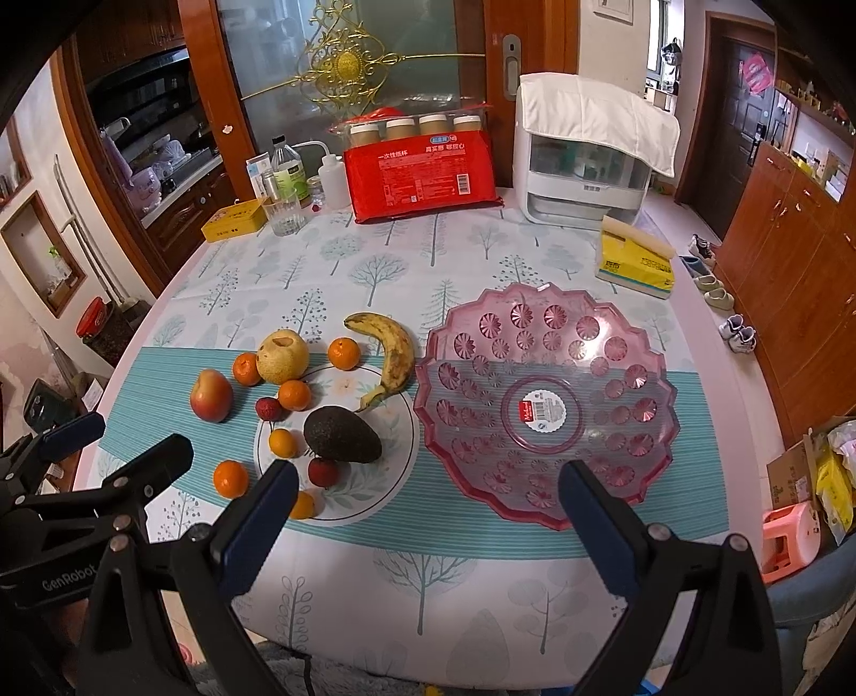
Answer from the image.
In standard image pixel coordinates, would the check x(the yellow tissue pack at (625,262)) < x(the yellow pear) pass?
no

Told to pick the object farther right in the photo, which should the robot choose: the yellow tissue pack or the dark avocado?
the yellow tissue pack

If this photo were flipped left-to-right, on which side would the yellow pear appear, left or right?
right

